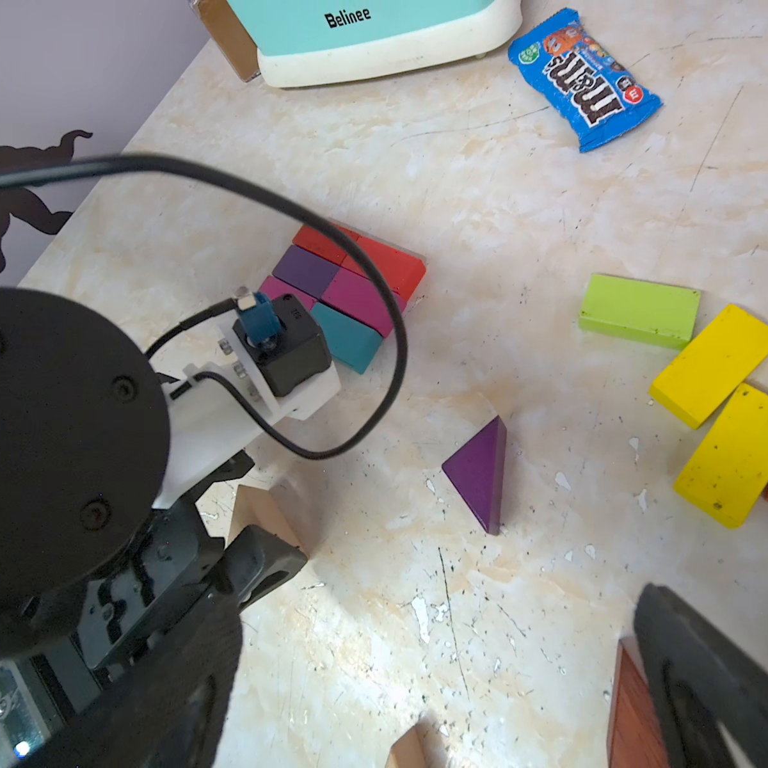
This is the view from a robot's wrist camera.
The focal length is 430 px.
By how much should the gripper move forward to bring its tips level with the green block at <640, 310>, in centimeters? About 17.5 centimeters.
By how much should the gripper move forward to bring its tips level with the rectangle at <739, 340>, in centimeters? About 14.7 centimeters.
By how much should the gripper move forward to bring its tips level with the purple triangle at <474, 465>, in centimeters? About 12.4 centimeters.
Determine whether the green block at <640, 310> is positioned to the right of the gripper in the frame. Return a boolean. True
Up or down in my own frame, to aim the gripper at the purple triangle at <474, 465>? Down.
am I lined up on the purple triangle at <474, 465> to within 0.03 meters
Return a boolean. False
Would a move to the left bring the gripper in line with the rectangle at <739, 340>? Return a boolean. False
